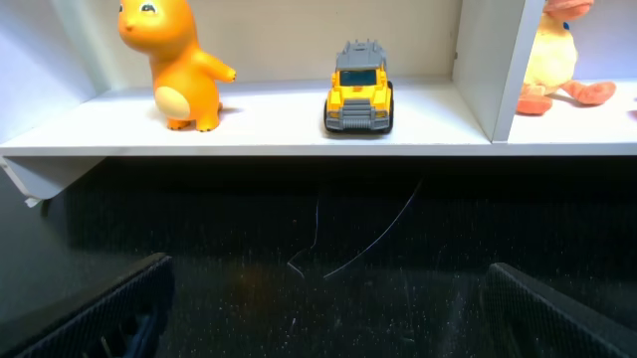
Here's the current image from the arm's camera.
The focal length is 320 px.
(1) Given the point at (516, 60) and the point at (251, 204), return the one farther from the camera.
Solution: point at (251, 204)
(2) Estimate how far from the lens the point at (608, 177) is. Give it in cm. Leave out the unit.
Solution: 36.6
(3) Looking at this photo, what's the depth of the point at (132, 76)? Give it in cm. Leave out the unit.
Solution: 51.3
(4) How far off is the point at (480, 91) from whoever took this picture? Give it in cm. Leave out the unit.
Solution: 30.9
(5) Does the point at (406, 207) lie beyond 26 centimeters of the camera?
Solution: yep
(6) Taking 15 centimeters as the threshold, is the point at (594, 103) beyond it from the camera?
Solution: yep
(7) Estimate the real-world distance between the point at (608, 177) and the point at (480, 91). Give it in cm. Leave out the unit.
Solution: 20.4
